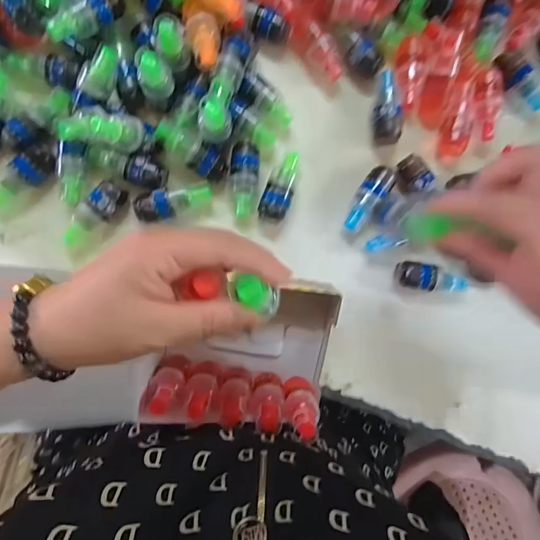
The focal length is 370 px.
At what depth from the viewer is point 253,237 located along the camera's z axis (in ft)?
1.303

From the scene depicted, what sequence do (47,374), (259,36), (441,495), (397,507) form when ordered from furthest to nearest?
(441,495), (259,36), (397,507), (47,374)

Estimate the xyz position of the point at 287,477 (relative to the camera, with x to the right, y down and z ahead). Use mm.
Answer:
(11, 134, 238)

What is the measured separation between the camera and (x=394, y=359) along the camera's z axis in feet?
1.344

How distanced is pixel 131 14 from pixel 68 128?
0.147 metres

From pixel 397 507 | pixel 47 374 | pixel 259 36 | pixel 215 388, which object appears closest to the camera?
pixel 47 374

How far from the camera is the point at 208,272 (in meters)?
0.204

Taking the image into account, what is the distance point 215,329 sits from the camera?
0.202 m

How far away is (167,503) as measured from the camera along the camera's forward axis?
0.214 meters

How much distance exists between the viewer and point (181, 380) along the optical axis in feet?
1.142

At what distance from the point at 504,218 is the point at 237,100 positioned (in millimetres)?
276

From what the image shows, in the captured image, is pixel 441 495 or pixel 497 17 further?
pixel 441 495

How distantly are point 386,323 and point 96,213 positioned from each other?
12.75 inches

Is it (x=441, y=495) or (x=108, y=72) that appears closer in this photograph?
(x=108, y=72)

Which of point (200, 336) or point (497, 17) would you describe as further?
point (497, 17)

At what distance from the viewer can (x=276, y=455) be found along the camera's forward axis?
0.839 feet

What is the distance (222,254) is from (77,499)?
0.465 feet

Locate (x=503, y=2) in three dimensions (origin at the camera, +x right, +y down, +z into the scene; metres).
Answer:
(0.263, -0.302, 0.416)

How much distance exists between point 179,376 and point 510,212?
298 mm

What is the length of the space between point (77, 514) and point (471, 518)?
0.737 m

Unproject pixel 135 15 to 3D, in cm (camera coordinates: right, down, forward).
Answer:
(-13.8, -26.0, 37.7)

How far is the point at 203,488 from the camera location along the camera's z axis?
0.746 ft

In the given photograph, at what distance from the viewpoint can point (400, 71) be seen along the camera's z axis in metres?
0.406
